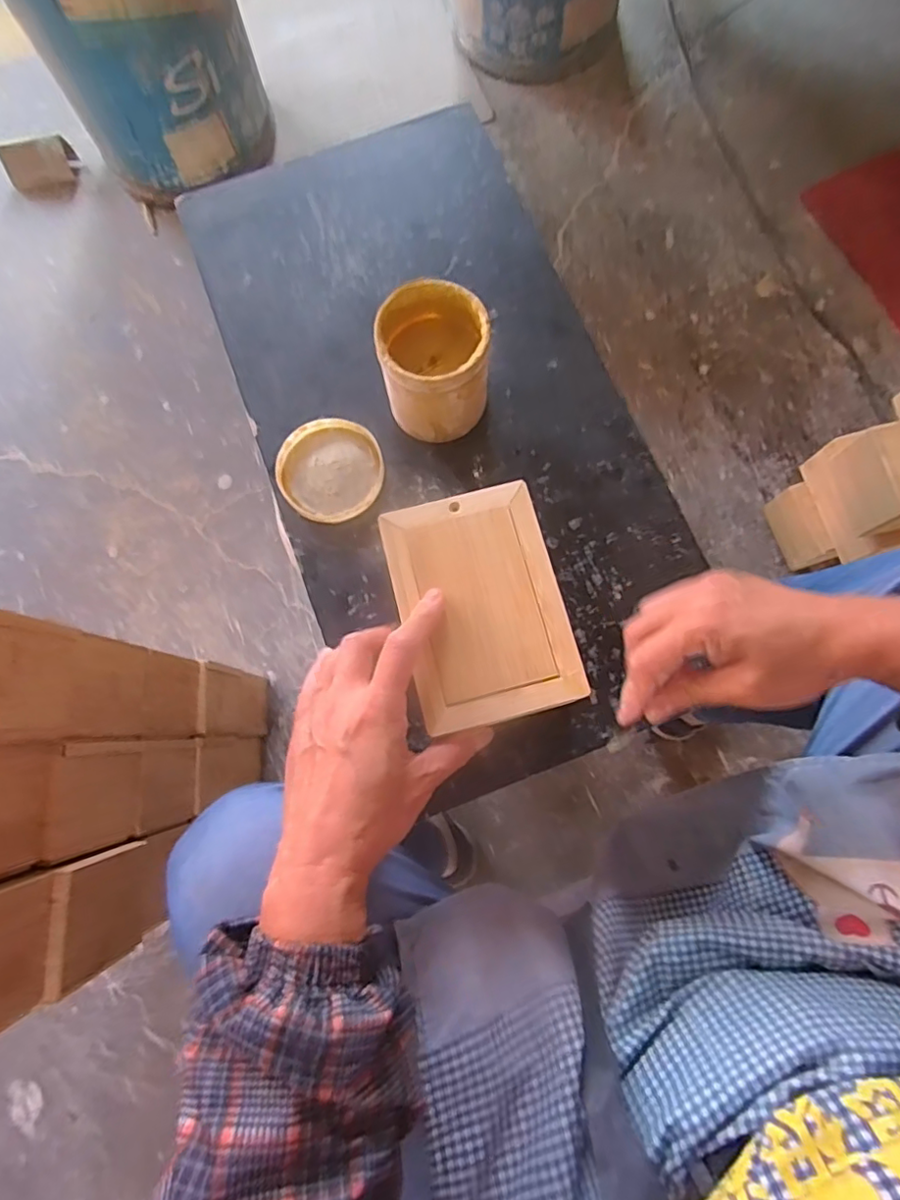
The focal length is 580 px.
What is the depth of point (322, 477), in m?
0.466
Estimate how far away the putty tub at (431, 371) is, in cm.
44.4
